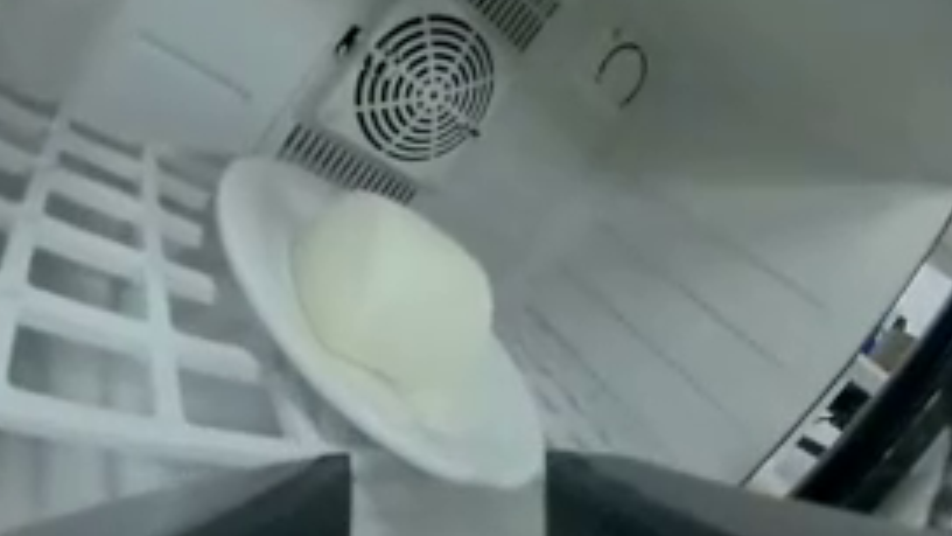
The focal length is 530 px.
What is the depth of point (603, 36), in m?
0.321
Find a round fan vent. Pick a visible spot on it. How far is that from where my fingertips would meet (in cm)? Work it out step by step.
Where the fingertips would meet: at (508, 441), depth ≈ 11.0 cm
Round fan vent: at (425, 78), depth ≈ 25.7 cm
Forward = object depth - fingertip depth = 25.7 - 11.0 = 14.7 cm
Right of the fingertips ≈ -3.1 cm
Down from the fingertips ≈ -11.3 cm
Straight-line distance = sqrt(forward^2 + right^2 + down^2) = sqrt(14.7^2 + (-3.1)^2 + (-11.3)^2) = 18.8 cm
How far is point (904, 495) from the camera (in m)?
0.218
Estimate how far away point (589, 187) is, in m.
0.380
